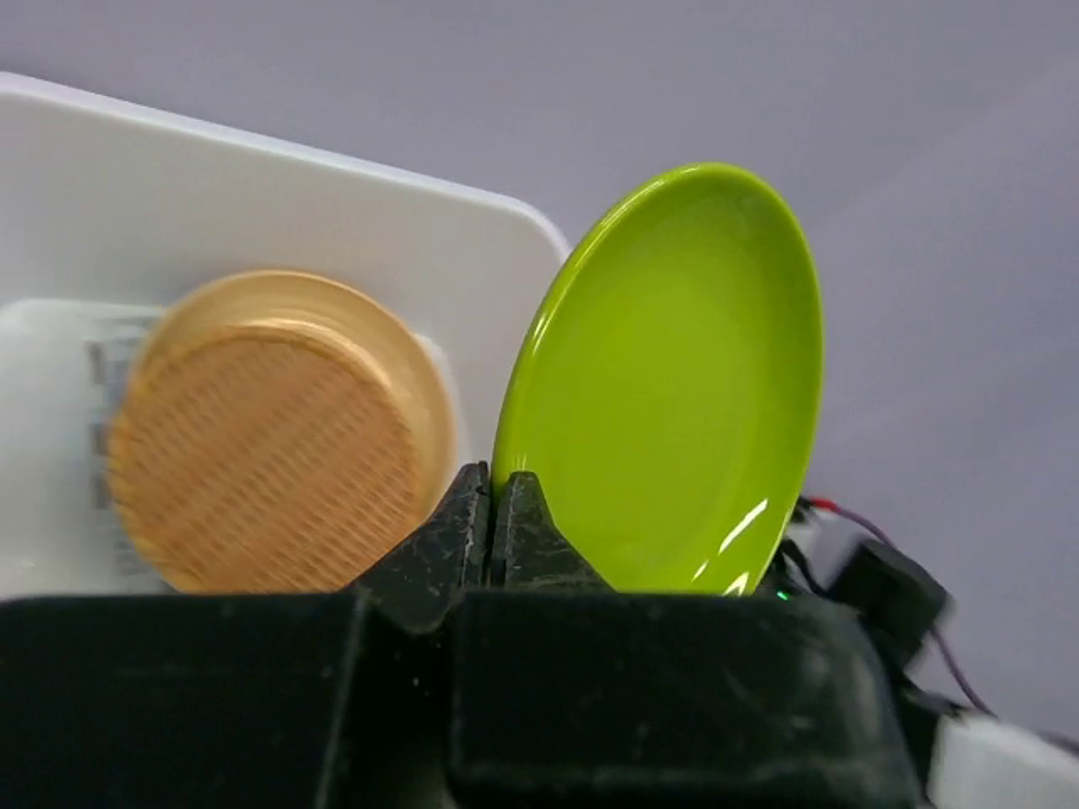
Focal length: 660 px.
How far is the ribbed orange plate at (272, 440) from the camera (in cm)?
39.1
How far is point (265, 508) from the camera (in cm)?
36.2
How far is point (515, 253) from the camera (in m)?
0.464
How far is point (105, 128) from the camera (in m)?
0.307
